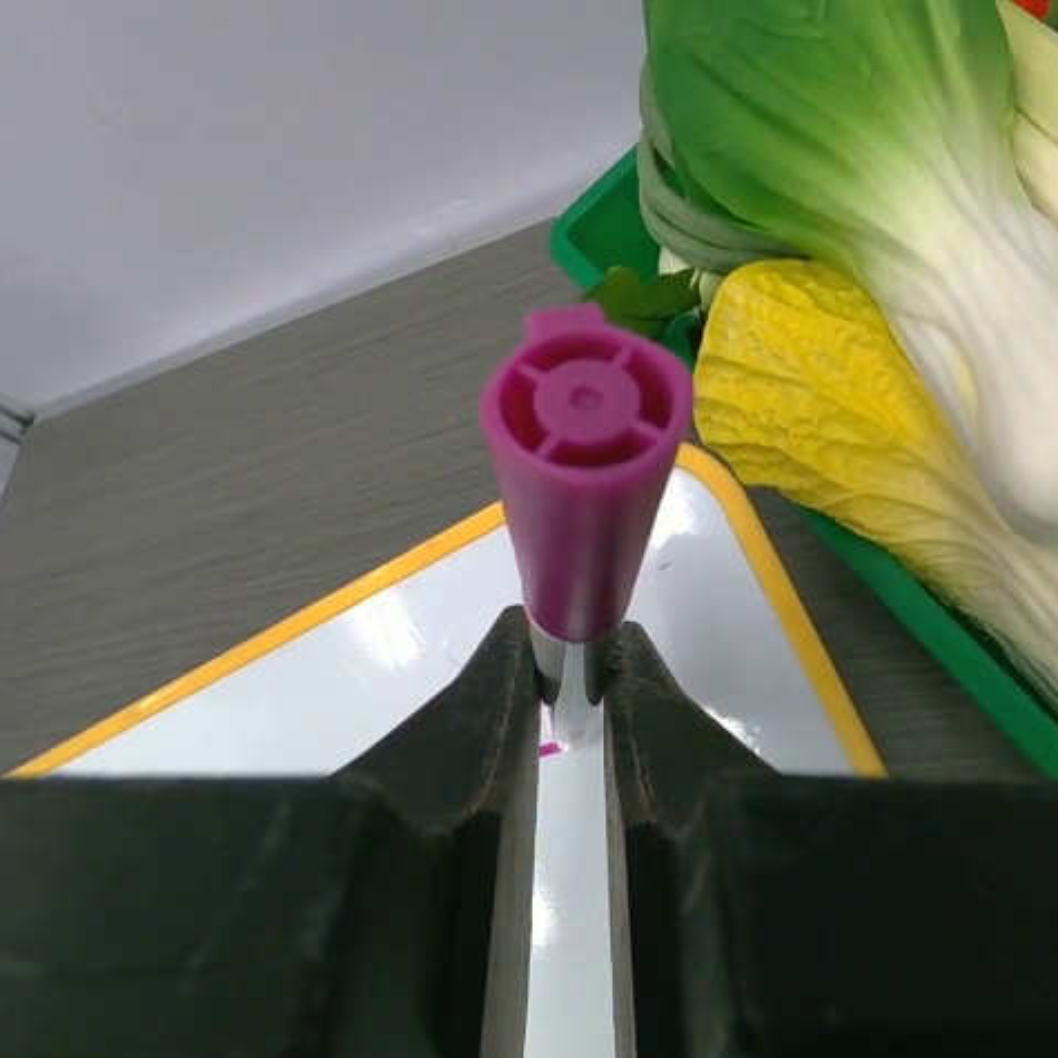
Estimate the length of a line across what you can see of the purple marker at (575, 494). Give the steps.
True size ≈ 1.3 cm
Edge pixels: (494, 467), (652, 520)
Apparent size = √((652 - 494)² + (520 - 467)²) = 167 px
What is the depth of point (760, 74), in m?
0.24
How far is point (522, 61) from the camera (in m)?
0.47
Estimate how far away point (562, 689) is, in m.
0.12
